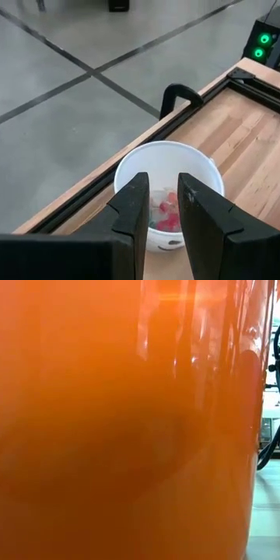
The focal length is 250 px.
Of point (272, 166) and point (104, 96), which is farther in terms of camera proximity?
point (104, 96)

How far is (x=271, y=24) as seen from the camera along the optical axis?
1807mm

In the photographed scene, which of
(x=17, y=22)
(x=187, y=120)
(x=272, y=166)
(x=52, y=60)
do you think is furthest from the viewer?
(x=17, y=22)

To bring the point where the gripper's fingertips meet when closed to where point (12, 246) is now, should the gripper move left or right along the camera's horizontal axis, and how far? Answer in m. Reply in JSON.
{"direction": "left", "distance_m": 0.029}

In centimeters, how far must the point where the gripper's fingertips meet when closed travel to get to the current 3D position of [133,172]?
27.2

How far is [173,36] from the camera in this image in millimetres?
2808

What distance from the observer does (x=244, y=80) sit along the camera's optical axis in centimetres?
68.2

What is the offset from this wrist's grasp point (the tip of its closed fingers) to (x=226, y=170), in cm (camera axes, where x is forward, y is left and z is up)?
(38.8, -16.1, -4.1)

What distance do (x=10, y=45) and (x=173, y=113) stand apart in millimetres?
2503

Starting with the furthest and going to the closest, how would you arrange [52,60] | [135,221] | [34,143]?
1. [52,60]
2. [34,143]
3. [135,221]

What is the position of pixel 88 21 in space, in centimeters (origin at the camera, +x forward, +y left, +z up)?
(295.4, 60.5, 139.1)

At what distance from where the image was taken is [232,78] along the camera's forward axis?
2.239ft

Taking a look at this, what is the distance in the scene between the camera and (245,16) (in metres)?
3.31

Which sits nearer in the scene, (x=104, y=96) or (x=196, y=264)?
(x=196, y=264)

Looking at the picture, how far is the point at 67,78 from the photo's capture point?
217.1 centimetres

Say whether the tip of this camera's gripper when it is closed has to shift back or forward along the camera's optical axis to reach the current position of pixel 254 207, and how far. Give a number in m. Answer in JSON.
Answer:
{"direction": "forward", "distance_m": 0.336}

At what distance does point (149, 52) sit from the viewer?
2545 mm

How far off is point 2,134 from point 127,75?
112.8 centimetres

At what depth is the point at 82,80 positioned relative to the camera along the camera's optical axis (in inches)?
85.20

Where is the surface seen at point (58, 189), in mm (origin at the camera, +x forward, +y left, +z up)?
(1435, 467, -281)

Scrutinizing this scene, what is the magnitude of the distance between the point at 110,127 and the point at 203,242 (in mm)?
1733

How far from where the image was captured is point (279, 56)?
1.55m

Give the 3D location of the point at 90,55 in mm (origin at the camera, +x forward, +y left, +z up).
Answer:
(2440, 476, 816)

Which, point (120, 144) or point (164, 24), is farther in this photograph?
point (164, 24)

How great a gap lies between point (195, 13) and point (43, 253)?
3680mm

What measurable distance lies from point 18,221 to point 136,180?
1.41 m

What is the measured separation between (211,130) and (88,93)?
1.63m
